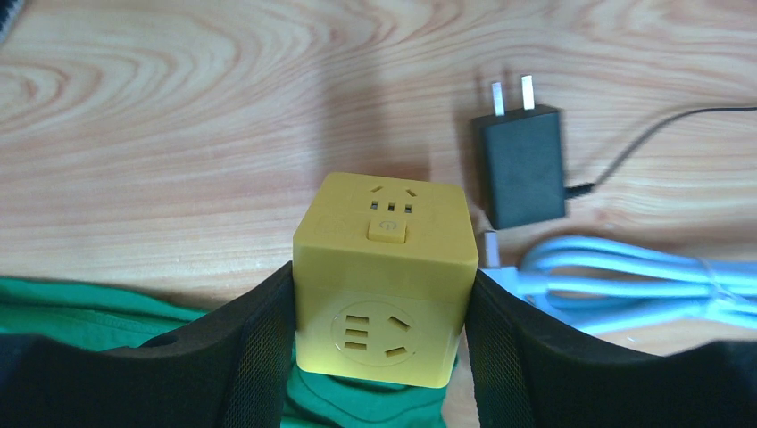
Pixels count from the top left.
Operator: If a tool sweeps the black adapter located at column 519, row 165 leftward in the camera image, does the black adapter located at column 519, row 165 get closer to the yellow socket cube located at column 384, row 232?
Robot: yes
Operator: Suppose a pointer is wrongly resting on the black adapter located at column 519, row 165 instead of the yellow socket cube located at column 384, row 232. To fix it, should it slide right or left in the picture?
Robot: left
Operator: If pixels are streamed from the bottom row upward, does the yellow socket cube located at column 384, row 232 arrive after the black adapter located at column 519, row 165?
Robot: no
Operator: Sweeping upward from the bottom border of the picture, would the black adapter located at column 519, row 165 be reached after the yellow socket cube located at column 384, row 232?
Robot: yes
